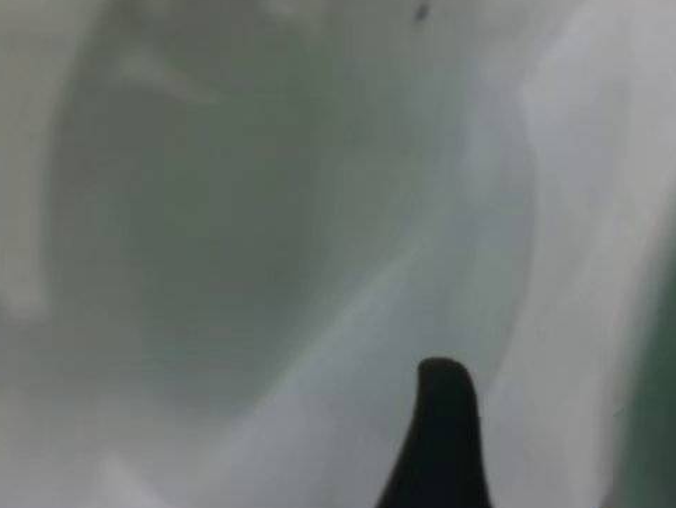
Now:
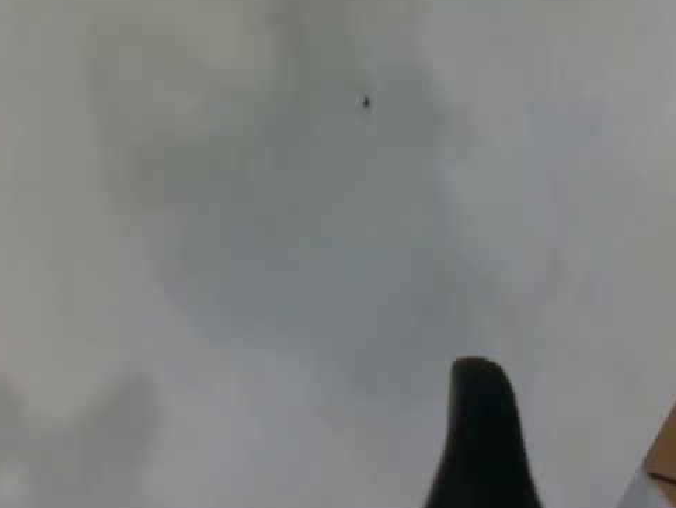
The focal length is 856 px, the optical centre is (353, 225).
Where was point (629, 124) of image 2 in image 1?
[656, 102]
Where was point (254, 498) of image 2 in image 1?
out of view
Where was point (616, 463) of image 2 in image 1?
[587, 489]
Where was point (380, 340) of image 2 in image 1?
[391, 321]
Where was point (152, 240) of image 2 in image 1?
[139, 137]
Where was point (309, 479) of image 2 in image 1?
[286, 497]
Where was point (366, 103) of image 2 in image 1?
[422, 13]
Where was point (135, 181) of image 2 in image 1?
[128, 43]
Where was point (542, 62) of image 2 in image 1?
[596, 7]
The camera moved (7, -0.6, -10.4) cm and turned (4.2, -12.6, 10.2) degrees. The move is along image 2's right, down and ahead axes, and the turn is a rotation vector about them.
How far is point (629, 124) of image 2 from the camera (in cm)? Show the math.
In image 1: (656, 102)
Lens distortion: small
Corrected for the turn = (656, 102) rotated by (-4.2, 12.6, -10.2) degrees = (859, 81)
Disparity in x = 859 - 629 = 230 px
Pixels from centre = 859 - 353 = 506 px
Depth = (focal length * move right - pixels from centre * move ahead) / disparity = (856 * 7 - 506 * (-10.4)) / 230 = (5992 - (-5262.4)) / 230 = 11254.4 / 230 = 48.9 cm
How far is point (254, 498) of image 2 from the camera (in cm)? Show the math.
In image 1: out of view, so can't triangulate
Depth by eye: about 34.0 cm
